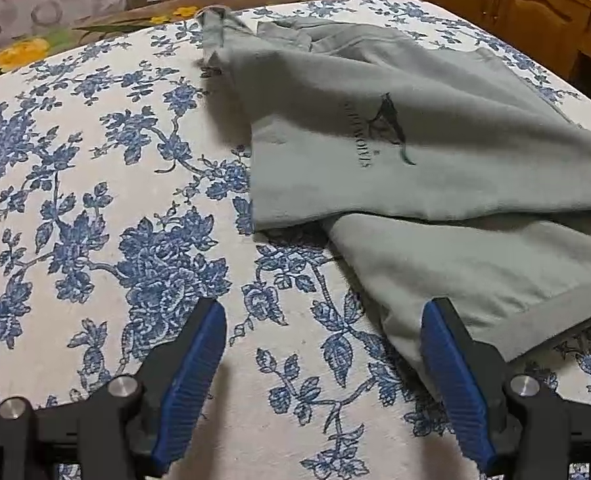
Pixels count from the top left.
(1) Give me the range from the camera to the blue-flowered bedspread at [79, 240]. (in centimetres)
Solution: 16.9 centimetres.
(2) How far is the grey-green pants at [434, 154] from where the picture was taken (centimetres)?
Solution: 18.5 centimetres.
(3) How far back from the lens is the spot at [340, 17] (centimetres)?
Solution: 34.7 centimetres.
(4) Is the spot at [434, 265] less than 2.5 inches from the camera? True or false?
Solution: False.
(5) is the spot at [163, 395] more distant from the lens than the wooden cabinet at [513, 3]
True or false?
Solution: False.
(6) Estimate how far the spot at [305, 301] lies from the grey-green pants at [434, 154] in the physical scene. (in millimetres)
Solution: 97 millimetres.
